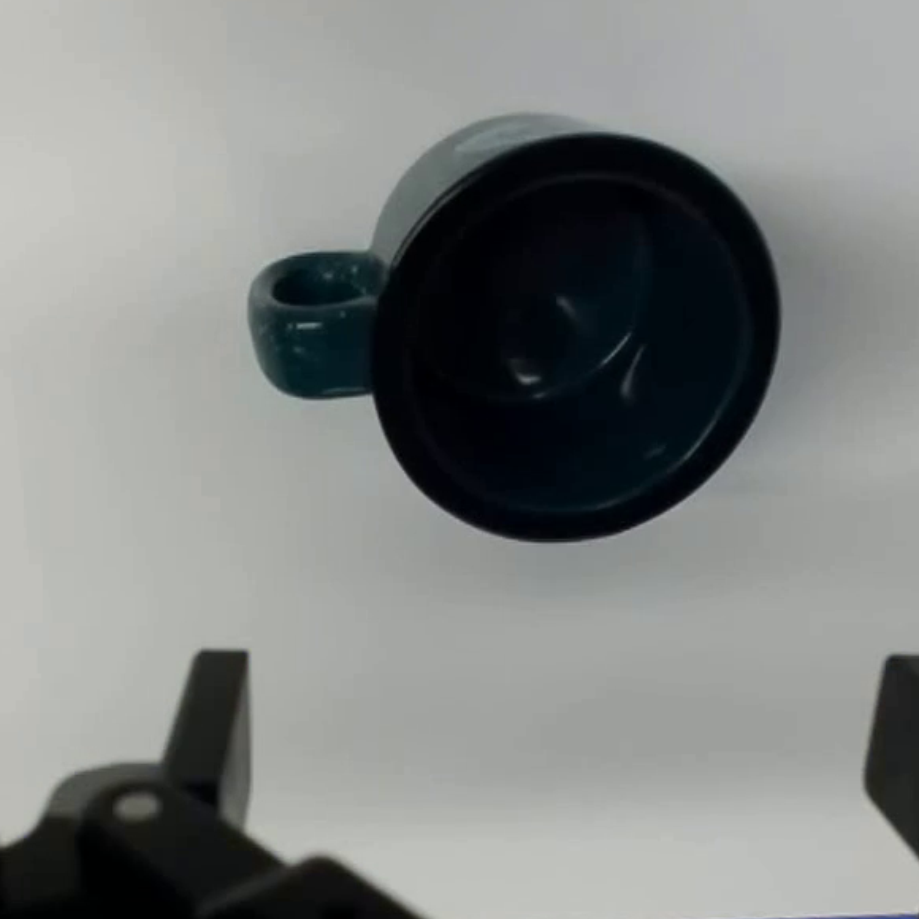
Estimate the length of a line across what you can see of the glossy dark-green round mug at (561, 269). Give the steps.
Real span: about 10.2 cm
Opposite edges: (410, 480), (653, 143)
Apparent span = sqrt((653 - 410)^2 + (480 - 143)^2) = 415 px
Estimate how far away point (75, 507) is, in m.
0.403
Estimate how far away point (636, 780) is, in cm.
46.7
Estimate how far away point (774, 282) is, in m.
0.295
